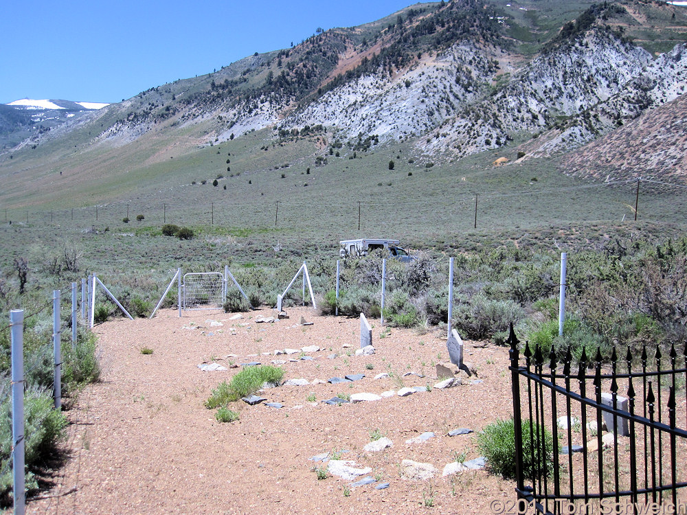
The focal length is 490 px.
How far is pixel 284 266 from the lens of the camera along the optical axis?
22547mm

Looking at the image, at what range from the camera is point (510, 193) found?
54344 mm

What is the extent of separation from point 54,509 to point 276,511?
173 cm

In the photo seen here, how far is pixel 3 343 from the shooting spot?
649cm

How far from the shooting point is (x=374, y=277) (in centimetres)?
1589

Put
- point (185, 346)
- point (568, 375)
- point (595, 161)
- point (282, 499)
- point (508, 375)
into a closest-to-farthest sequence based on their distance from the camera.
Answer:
point (568, 375), point (282, 499), point (508, 375), point (185, 346), point (595, 161)

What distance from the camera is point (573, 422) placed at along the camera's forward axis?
4785 millimetres

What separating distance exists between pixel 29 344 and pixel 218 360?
3528 millimetres

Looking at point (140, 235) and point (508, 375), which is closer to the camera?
point (508, 375)

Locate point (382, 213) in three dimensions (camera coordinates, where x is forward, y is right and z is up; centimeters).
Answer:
(5309, 420, 472)

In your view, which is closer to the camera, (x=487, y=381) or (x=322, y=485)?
(x=322, y=485)

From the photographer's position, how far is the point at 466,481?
3.91 m

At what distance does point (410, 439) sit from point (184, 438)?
8.01 ft

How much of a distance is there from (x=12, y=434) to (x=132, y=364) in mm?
4981

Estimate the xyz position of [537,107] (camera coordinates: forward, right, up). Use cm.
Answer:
(7638, 3020, 2336)

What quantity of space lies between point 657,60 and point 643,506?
90.3 metres

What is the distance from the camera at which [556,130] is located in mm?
66188

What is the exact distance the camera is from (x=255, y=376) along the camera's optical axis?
723cm

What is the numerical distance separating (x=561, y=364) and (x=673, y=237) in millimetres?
29390

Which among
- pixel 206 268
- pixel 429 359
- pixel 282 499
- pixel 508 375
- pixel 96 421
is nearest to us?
pixel 282 499

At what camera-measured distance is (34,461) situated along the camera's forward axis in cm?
446

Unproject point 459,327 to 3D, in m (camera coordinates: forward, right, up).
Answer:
(9.65, 2.28, -1.38)

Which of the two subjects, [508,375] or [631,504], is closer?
[631,504]
